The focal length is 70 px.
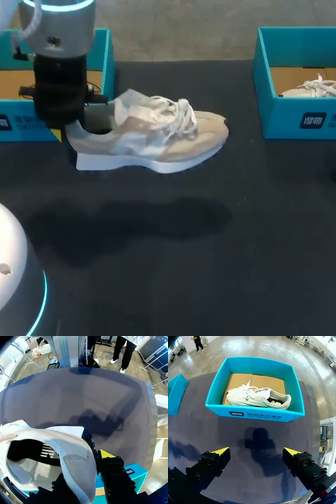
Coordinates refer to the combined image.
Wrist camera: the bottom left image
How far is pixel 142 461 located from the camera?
0.364 metres

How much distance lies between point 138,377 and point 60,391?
74.04 inches

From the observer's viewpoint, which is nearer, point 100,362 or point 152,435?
point 152,435

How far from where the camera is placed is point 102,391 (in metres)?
0.382

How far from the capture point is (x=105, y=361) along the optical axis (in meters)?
1.194

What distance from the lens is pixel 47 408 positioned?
1.226 feet

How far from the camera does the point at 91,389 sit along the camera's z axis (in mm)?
382

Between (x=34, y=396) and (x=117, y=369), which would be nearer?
(x=34, y=396)

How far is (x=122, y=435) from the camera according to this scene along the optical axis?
1.220 feet

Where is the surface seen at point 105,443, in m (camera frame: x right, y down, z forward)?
(0.114, 0.128, 0.368)

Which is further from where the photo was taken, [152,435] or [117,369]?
[117,369]

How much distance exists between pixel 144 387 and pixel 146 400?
112mm

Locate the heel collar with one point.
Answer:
(75,459)

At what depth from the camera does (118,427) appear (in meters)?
0.373

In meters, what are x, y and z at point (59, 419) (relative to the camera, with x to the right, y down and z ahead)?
(-0.129, -0.001, 0.371)

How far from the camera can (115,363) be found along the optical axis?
1.200 meters

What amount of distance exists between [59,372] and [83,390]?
0.697 feet

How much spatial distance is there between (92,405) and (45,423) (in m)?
0.275
